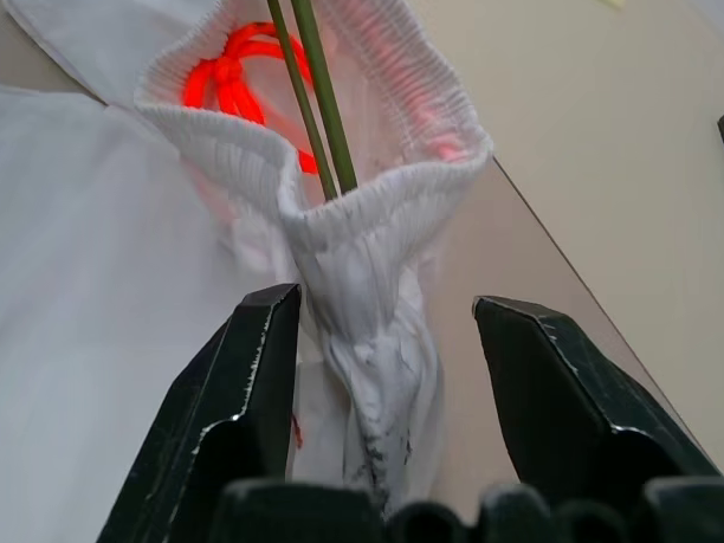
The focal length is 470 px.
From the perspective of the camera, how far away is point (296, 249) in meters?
0.087

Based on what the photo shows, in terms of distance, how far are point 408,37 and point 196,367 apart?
0.096 metres

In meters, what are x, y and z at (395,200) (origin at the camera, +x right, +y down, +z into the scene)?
(0.006, -0.013, 0.088)

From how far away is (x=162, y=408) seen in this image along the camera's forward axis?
62 mm

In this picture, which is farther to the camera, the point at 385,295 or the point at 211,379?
the point at 385,295

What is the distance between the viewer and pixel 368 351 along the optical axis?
0.092 m

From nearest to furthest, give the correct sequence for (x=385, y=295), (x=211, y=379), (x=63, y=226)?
1. (x=211, y=379)
2. (x=385, y=295)
3. (x=63, y=226)

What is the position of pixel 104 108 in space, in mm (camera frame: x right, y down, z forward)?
(-134, -85, 239)

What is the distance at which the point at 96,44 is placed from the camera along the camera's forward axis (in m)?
0.243

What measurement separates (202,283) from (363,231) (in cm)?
15.1

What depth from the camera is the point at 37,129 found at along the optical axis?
0.754 feet

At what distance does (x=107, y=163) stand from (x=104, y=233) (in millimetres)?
38

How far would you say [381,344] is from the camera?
0.304ft

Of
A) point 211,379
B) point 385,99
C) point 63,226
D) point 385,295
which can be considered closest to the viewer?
point 211,379

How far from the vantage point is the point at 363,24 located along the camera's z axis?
0.386 ft

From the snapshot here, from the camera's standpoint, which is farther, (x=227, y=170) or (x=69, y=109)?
(x=69, y=109)

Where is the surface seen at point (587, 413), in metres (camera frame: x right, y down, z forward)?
(0.030, 0.019, 0.063)

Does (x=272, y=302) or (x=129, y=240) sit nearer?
(x=272, y=302)

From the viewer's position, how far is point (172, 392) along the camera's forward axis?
6.5 cm

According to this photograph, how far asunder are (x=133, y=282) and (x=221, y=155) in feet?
0.440

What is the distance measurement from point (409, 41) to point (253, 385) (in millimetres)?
96

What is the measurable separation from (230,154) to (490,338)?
0.224 feet

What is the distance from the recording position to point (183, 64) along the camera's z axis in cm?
12.0
